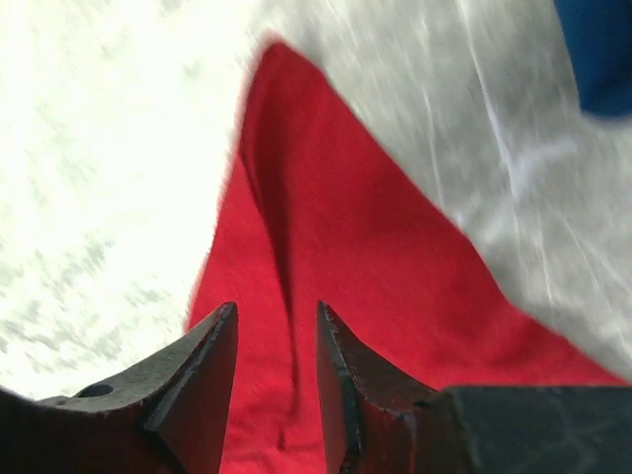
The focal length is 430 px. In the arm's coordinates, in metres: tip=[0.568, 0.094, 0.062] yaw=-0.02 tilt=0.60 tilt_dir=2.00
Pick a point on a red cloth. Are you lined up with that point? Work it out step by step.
Red cloth: at (323, 221)
Spot straight below the gripper: (304, 274)
Error right in the image ~ 0.008 m
Error up in the image ~ 0.024 m
Image right, in the arm's axes = (cos(yaw), sin(yaw)) = (cos(-0.02), sin(-0.02)) = (1.000, -0.020)
Image up, in the arm's axes = (-sin(yaw), cos(yaw)) = (0.020, 1.000)
Move = error right * image right + error up * image up = 0.008 * (1.000, -0.020) + 0.024 * (0.020, 1.000) = (0.008, 0.024) m
Target = tip + move = (0.568, 0.094) + (0.008, 0.024) = (0.576, 0.118) m
Distance to move = sqrt(0.008**2 + 0.024**2) = 0.025 m
Lined up (within 0.02 m)? 0.025 >= 0.02, so no
